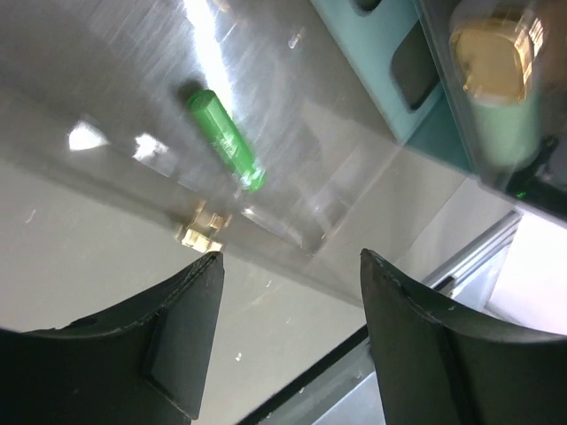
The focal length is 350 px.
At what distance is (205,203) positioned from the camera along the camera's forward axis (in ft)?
0.76

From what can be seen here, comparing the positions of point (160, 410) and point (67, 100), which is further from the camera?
point (67, 100)

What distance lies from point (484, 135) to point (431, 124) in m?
0.12

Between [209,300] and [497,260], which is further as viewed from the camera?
[497,260]

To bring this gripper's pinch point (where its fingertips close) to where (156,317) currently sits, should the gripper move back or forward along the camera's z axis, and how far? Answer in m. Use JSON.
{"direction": "back", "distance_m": 0.069}

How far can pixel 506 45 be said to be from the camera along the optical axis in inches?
4.61

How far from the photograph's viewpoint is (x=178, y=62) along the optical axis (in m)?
0.18

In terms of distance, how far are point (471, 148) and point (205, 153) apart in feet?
0.58

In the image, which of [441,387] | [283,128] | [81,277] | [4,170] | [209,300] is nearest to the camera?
[441,387]

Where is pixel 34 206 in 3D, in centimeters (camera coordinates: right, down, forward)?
(-12.8, -0.3, 17.2)

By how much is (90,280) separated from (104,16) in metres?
0.15

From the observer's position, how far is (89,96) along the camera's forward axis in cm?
16.3

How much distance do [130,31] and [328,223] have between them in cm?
21.8

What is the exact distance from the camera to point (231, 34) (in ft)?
0.61

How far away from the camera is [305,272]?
1.109 feet

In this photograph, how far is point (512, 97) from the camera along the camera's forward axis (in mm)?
132

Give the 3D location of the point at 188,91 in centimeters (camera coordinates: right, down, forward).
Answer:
(-5.5, -6.7, 18.9)

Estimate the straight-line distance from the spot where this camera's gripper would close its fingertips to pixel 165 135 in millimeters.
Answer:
104

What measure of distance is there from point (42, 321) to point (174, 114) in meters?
0.15

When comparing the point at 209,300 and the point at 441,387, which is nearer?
the point at 441,387

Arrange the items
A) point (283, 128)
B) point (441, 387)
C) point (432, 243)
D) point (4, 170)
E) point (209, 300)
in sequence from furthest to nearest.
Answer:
point (432, 243) > point (283, 128) > point (4, 170) > point (209, 300) > point (441, 387)

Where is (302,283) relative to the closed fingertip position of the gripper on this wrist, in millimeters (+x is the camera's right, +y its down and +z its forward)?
(13, 51, 195)

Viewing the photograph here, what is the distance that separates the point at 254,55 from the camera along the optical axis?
20.0 centimetres

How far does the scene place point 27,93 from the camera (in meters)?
0.15

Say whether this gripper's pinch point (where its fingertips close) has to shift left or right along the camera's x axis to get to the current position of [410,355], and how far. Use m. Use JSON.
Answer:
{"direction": "right", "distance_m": 0.028}

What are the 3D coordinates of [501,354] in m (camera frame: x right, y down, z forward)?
(0.029, 0.019, 0.046)

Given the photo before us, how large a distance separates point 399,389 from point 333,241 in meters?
0.25
